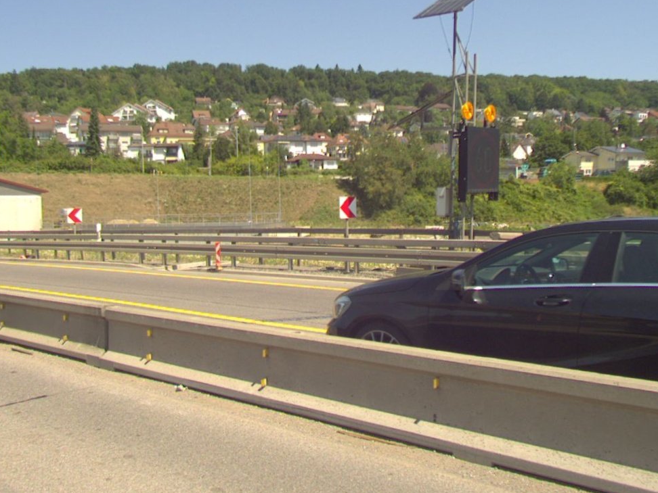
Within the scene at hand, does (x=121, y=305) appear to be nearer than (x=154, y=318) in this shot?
No

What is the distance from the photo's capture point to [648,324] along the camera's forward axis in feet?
13.8

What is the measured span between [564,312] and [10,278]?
57.0ft

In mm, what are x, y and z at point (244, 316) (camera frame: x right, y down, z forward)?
(-1348, 1062, 10657)

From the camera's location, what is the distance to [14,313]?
7.87 m

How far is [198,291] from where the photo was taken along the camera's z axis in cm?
1417

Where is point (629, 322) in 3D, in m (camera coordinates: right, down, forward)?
(1.85, 0.45, 4.32)

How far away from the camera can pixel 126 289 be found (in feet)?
48.2

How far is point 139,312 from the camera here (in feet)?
36.1

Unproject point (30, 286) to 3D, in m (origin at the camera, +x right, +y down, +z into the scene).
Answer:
(-7.15, 0.94, 15.86)

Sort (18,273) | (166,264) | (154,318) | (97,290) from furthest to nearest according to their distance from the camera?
(166,264)
(18,273)
(97,290)
(154,318)

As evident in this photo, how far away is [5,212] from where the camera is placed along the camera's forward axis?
49102 millimetres

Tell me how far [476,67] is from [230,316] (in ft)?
26.0

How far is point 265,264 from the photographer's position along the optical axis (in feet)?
67.5

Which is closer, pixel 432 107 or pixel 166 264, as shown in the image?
pixel 432 107

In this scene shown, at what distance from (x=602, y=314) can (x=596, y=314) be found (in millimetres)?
38

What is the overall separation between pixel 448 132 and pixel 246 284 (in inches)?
220

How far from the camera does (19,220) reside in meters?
50.4

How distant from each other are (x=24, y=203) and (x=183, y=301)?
1728 inches

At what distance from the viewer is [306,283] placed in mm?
15447

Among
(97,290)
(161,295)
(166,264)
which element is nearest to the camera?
(161,295)

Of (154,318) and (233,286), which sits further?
(233,286)

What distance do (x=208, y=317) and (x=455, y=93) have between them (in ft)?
25.1
